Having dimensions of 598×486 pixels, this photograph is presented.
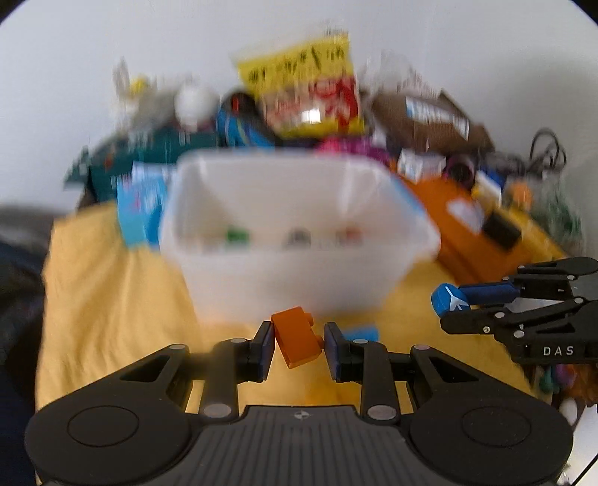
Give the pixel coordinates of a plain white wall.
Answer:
[112, 37]

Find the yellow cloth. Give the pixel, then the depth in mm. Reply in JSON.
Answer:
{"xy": [112, 292], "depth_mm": 310}

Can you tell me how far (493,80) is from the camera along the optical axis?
0.484 metres

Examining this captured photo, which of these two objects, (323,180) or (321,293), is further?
(323,180)

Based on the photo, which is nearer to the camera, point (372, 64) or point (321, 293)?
point (321, 293)

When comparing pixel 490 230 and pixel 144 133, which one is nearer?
pixel 490 230

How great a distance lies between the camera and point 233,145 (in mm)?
527

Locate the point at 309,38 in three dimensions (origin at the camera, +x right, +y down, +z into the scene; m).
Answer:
(0.026, -0.527, 0.488)

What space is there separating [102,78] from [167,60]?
161mm

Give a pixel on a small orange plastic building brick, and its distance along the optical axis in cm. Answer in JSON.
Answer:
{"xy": [298, 337], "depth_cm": 14.9}

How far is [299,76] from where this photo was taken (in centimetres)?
49.7

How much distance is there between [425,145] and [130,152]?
0.560m

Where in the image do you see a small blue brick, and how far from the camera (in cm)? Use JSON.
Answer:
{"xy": [361, 332], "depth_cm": 31.4}

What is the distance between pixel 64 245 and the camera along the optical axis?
313mm

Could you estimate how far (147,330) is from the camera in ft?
0.926

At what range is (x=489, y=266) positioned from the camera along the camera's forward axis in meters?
0.370

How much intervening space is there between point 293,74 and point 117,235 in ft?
1.558

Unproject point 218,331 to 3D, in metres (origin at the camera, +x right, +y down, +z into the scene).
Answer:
(-0.089, 0.074, 0.299)

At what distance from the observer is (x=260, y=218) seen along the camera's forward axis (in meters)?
0.405

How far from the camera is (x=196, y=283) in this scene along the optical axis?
9.68 inches

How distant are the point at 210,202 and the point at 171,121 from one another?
1.010 feet

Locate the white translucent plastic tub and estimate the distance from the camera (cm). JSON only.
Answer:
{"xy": [299, 262], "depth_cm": 24.4}
